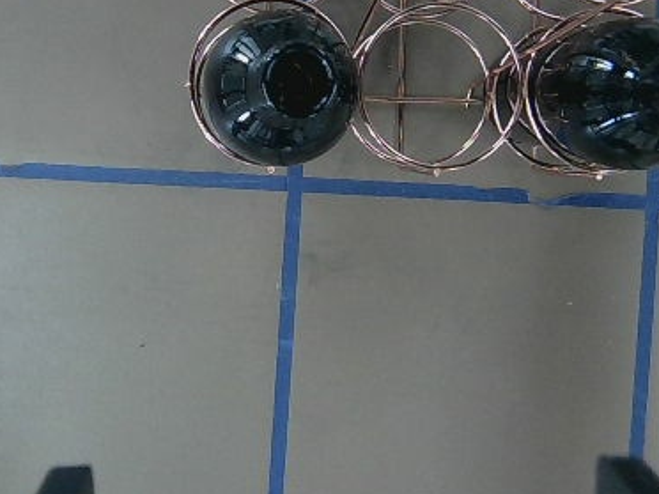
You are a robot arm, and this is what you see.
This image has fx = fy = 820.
[request] What's the depth to pixel (x=404, y=179) in centimeters?
[reply] 53.3cm
[request] Is the separation between pixel (x=121, y=59) and the camera under 110cm?
[reply] Yes
[request] From pixel (x=73, y=448), how far is pixel (x=204, y=422) in centimeters?
[reply] 8.5cm
[request] Depth of pixel (x=85, y=190) from the viewer in centimeters?
[reply] 51.3cm
